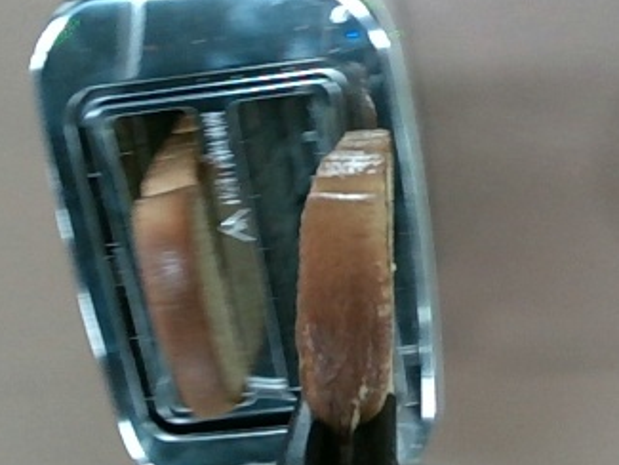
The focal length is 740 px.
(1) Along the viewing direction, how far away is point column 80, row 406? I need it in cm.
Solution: 59.0 centimeters
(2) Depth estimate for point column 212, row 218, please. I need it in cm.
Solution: 31.1 centimeters
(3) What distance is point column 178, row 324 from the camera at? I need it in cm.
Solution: 29.8 centimeters
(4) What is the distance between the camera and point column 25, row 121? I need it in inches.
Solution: 20.0 inches
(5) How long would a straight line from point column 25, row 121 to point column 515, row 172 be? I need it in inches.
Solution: 12.9 inches
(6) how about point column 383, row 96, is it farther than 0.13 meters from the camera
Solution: yes
